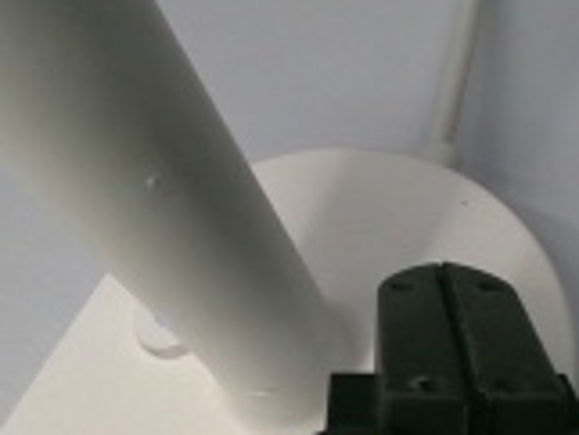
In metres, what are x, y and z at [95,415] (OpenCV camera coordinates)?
(-0.036, 0.037, 0.147)

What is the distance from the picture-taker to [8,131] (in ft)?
0.240

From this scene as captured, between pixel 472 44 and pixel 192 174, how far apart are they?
135mm

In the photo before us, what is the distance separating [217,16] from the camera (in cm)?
24.2

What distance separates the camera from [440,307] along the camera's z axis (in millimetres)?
92

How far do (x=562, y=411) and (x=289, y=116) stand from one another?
14.9 cm

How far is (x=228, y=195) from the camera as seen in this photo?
91mm

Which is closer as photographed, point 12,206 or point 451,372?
point 451,372

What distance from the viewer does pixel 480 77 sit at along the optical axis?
0.199m

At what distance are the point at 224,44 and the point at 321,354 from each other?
146 mm

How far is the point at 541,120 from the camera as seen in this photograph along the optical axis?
7.35 inches

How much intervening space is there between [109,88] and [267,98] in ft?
0.481

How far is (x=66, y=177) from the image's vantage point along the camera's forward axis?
0.078 metres

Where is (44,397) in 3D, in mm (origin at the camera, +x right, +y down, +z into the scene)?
(-47, 35, 153)

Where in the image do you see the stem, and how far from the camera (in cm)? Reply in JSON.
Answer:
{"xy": [217, 300], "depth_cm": 10.1}

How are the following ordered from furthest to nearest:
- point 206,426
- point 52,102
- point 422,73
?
point 422,73 → point 206,426 → point 52,102

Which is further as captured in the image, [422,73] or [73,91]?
[422,73]

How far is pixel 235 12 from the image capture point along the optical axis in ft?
0.788
